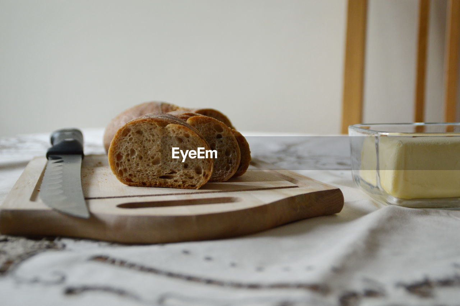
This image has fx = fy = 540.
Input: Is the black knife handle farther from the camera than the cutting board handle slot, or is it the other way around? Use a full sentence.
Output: From the camera's viewpoint, the farther of the black knife handle and the cutting board handle slot is the black knife handle.
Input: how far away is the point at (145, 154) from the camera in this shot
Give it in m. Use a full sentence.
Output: From the lens, the point at (145, 154) is about 0.536 m away.
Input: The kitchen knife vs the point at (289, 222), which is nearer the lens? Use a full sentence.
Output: Of the two, the kitchen knife and the point at (289, 222), the one nearest the camera is the point at (289, 222).
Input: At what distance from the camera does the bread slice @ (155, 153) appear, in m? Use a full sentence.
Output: Along the camera's viewing axis, the bread slice @ (155, 153) is 0.535 m out.
